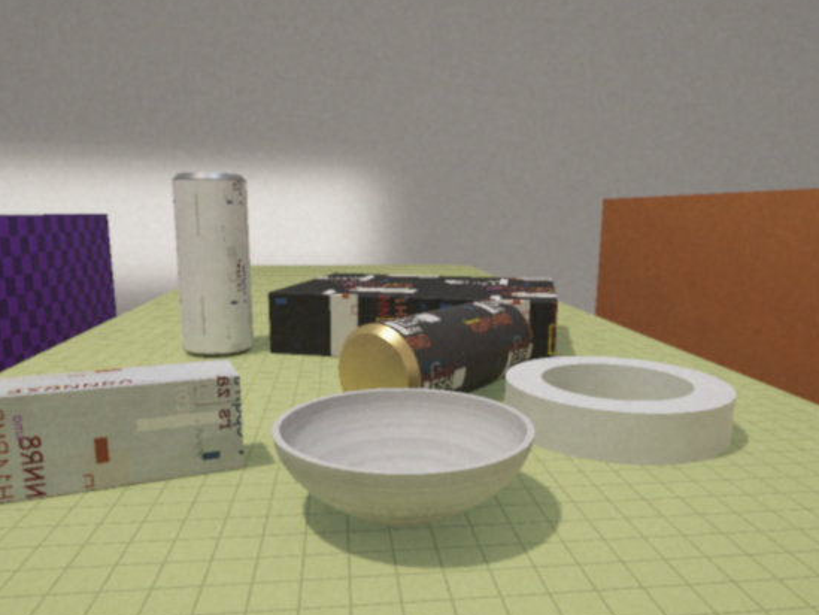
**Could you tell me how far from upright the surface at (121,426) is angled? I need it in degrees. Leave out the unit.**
0

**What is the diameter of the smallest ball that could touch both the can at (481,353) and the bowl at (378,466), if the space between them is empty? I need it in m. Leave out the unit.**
0.03

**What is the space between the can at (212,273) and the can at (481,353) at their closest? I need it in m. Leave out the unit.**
0.16

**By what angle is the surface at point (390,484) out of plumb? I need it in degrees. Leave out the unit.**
12

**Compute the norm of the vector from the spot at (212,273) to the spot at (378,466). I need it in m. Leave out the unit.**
0.26

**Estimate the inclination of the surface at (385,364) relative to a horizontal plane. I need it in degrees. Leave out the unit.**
90

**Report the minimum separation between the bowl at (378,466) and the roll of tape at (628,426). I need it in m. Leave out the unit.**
0.04

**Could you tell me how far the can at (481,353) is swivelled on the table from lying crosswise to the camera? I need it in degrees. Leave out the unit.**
54

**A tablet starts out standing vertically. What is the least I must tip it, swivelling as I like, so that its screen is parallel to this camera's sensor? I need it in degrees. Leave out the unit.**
8

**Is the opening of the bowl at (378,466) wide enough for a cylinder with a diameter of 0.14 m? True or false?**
False.

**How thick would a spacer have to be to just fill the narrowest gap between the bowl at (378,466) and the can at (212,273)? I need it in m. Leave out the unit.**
0.23

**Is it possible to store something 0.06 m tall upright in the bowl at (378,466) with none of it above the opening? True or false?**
False.

